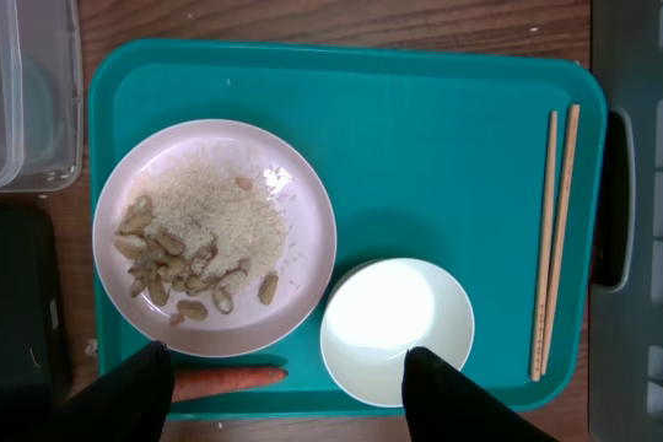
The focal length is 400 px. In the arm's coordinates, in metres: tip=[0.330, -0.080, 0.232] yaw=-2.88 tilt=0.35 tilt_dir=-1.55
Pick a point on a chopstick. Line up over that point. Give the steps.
Chopstick: pixel (554, 114)
Going straight down, the gripper lands at: (263, 231)
Offset right in the picture ≈ 0.242 m
Offset up in the picture ≈ 0.099 m
Picture right, in the arm's axes = (cos(yaw), sin(yaw)) = (cos(-2.88), sin(-2.88)) = (-0.966, -0.259)
Picture up, in the arm's axes = (-sin(yaw), cos(yaw)) = (0.259, -0.966)
Move = offset right × picture right + offset up × picture up = 0.242 × (-0.966, -0.259) + 0.099 × (0.259, -0.966) = (-0.208, -0.158) m
Goal = tip + move = (0.330, -0.080) + (-0.208, -0.158) = (0.122, -0.238) m
Distance to move = √((-0.208)² + (-0.158)²) = 0.261 m
Lined up before the move (within 0.02 m)? 0.261 ≥ 0.02, so no
